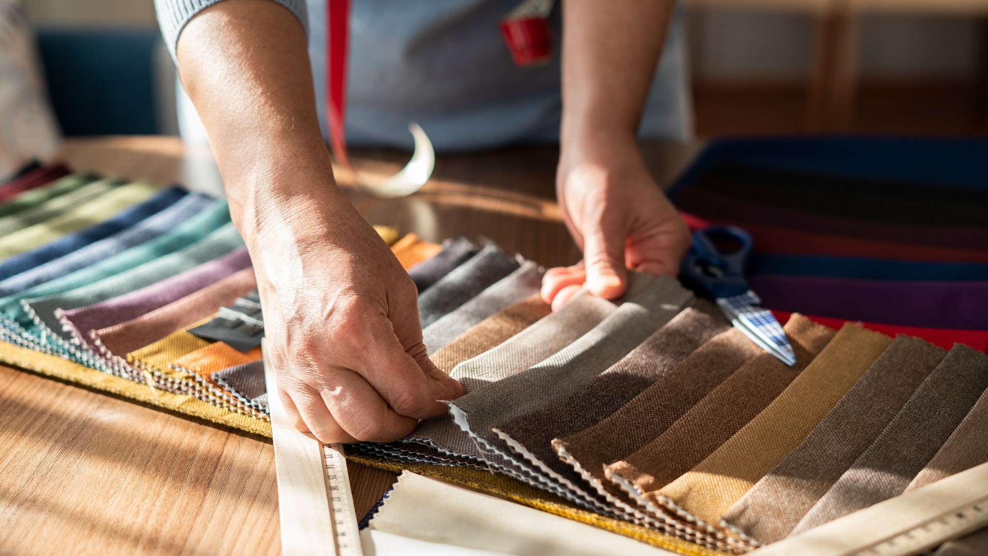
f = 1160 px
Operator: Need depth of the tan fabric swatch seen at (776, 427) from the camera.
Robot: Approximately 62.7 centimetres.
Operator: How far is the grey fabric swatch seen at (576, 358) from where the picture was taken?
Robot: Approximately 68.2 centimetres.
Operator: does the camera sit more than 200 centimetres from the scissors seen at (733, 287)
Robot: No.
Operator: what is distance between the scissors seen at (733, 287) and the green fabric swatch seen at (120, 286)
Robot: Approximately 41.6 centimetres.
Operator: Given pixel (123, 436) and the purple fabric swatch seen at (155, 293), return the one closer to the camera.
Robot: Pixel (123, 436).
